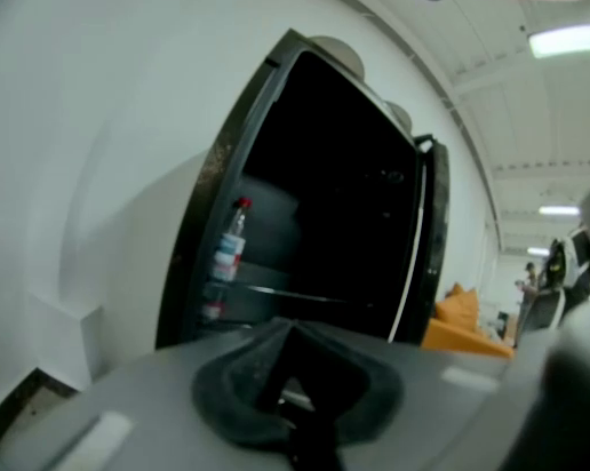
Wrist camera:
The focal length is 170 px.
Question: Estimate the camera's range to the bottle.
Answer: 37.4 cm.

